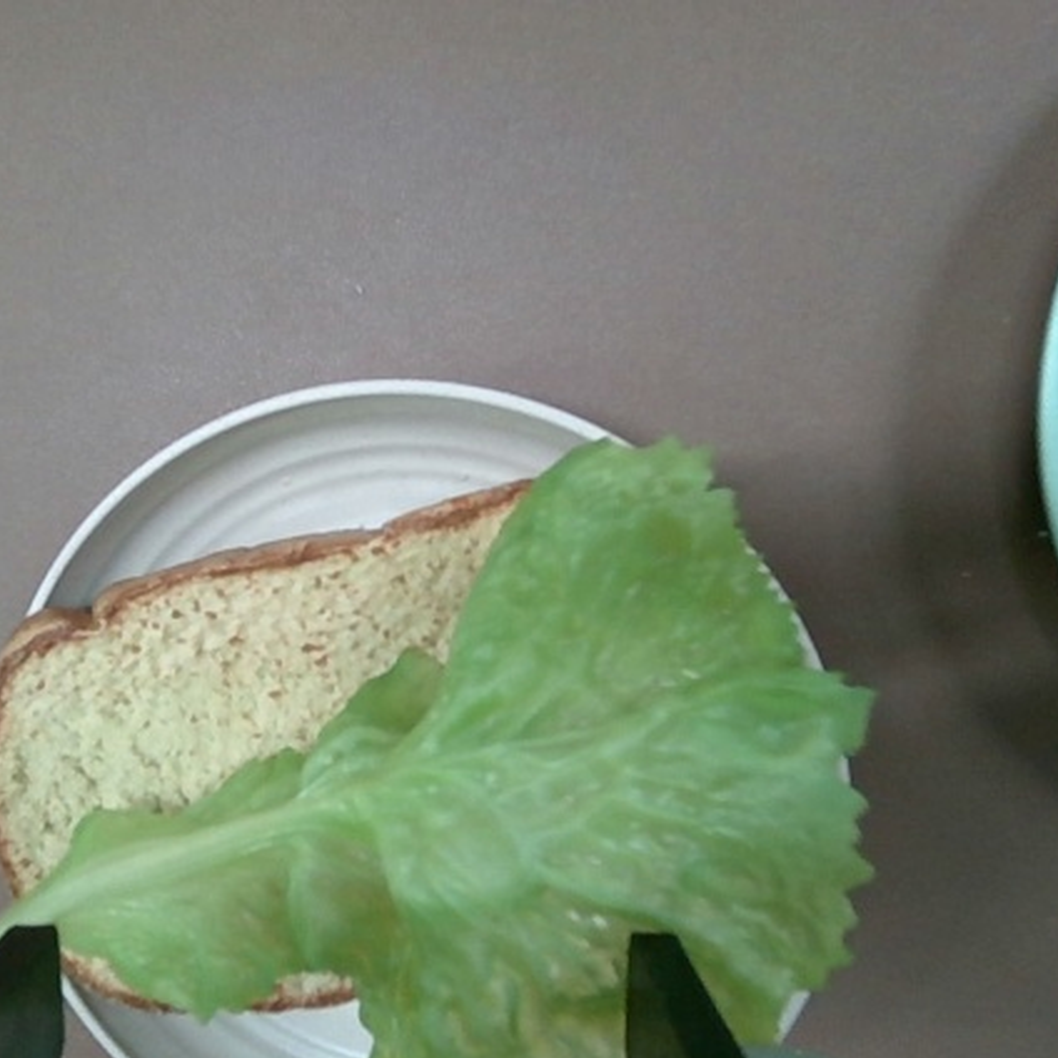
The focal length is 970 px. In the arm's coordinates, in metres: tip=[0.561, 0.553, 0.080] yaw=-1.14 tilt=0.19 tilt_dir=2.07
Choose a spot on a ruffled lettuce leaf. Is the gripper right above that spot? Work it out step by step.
Ruffled lettuce leaf: at (587, 799)
Going straight down, the gripper lands at: (354, 954)
Offset right in the picture ~ 0.039 m
Offset up in the picture ~ 0.032 m
Picture right, in the arm's axes = (cos(yaw), sin(yaw)) = (cos(-1.14), sin(-1.14)) = (0.418, -0.909)
Picture up, in the arm's axes = (-sin(yaw), cos(yaw)) = (0.909, 0.418)
Move = offset right * picture right + offset up * picture up = 0.039 * (0.418, -0.909) + 0.032 * (0.909, 0.418) = (0.045, -0.022) m
Target = tip + move = (0.561, 0.553) + (0.045, -0.022) = (0.606, 0.531) m
Distance to move = sqrt(0.045**2 + (-0.022)**2) = 0.050 m
Lined up (within 0.02 m)? 0.050 >= 0.02, so no
